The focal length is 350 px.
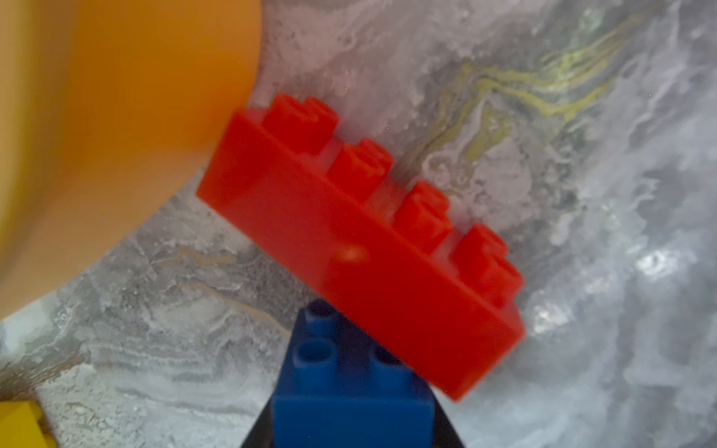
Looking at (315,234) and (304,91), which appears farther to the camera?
(304,91)

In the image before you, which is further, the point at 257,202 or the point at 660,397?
the point at 660,397

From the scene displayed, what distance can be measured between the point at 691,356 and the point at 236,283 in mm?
121

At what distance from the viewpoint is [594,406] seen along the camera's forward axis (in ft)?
0.313

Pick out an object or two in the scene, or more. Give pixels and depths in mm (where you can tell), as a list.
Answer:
- yellow-orange tub (12,119)
- red brick (362,249): 65 mm

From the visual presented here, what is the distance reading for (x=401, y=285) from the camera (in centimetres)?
6.5

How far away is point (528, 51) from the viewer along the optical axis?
0.076m

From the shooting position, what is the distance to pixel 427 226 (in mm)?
64

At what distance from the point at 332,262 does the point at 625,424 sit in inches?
3.54

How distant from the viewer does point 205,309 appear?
116mm

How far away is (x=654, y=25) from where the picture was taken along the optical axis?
7.0cm

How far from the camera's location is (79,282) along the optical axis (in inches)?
4.96

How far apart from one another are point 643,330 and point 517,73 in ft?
0.215

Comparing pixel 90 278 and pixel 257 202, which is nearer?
pixel 257 202

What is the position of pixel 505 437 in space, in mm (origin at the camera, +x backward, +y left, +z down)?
(-104, -42, 57)

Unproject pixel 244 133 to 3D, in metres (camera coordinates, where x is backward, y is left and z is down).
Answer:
(-0.064, 0.021, -0.016)

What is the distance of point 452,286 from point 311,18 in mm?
67

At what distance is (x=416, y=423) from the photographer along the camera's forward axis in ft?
0.231
